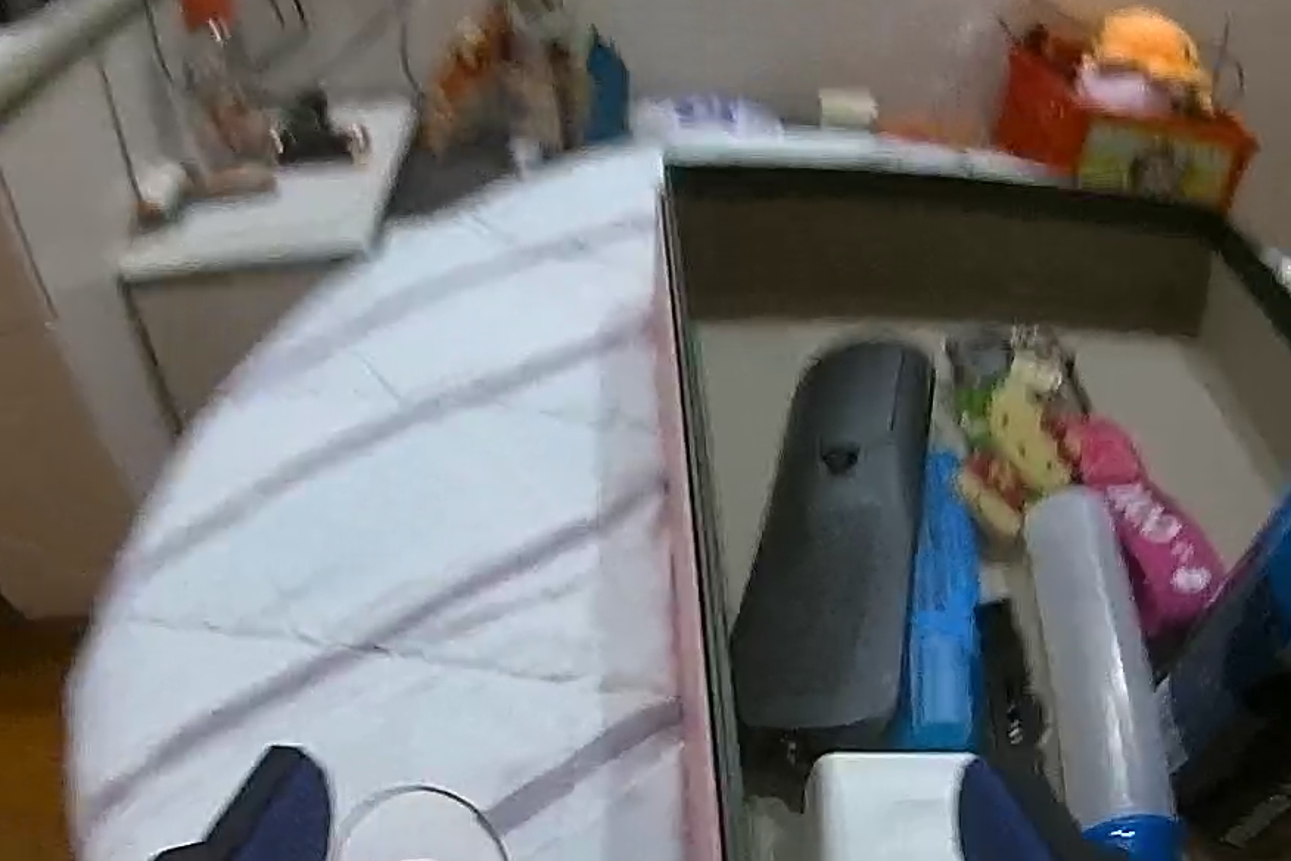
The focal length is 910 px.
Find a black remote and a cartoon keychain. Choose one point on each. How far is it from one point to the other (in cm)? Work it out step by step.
Black remote: pixel (837, 560), depth ≈ 22.7 cm
Cartoon keychain: pixel (1020, 412), depth ≈ 27.0 cm
Offset in the image plane ≈ 8.4 cm
Depth offset = 27.0 − 22.7 = 4.3 cm
Straight-line distance = √(offset in the image plane² + depth offset²) = √(8.4² + 4.3²) = 9.4 cm
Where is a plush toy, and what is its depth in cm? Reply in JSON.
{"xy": [1151, 49], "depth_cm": 97.0}
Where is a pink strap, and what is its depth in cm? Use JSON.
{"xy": [1151, 521], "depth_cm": 23.3}
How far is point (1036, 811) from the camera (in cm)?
9.2
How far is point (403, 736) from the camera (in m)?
0.213
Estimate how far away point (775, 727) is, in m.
0.196
